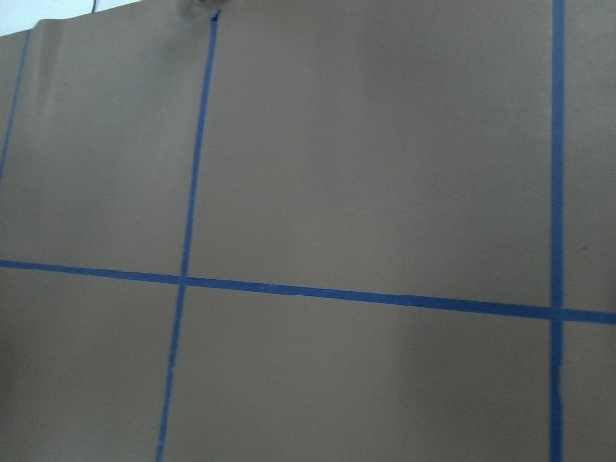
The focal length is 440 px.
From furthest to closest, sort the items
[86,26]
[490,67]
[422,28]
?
1. [86,26]
2. [422,28]
3. [490,67]

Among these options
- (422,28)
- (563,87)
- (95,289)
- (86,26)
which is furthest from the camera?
(86,26)

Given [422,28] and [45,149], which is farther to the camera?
[45,149]

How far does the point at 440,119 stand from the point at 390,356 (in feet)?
0.774

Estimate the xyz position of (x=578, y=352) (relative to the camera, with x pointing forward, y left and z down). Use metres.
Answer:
(0.360, -0.219, 0.100)

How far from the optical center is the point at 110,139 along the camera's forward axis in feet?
2.064

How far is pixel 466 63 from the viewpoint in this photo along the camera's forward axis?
442mm

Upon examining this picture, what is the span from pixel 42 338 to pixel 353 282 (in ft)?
1.492

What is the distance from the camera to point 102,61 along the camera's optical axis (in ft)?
2.187

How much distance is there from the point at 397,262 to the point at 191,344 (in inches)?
10.05

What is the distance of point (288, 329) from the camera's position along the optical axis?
0.466m

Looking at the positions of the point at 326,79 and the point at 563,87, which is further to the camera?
the point at 326,79

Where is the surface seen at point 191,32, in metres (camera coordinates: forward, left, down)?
(0.603, 0.160, -0.268)

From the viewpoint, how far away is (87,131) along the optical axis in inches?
25.66

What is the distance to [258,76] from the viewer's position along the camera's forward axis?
1.782ft

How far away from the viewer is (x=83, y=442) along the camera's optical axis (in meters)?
0.549

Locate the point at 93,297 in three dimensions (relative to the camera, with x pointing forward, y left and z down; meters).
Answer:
(0.587, 0.284, 0.090)

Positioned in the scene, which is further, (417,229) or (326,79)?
(326,79)

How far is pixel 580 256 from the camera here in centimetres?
37.1

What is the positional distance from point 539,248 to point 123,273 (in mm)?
479

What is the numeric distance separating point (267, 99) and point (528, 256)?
33.4 centimetres

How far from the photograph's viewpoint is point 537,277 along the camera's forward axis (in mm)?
382

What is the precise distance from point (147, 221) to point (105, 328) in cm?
14.7
